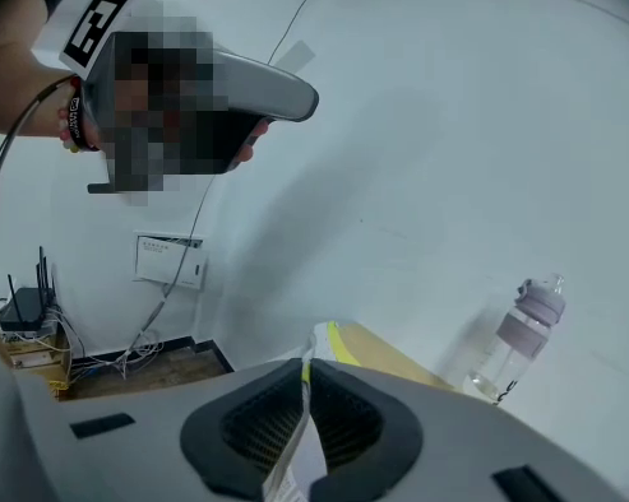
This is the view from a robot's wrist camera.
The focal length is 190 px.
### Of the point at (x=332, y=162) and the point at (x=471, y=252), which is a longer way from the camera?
The point at (x=332, y=162).

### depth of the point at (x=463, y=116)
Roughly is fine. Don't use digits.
Thirty-seven centimetres.

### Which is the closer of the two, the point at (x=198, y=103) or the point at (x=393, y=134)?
The point at (x=198, y=103).

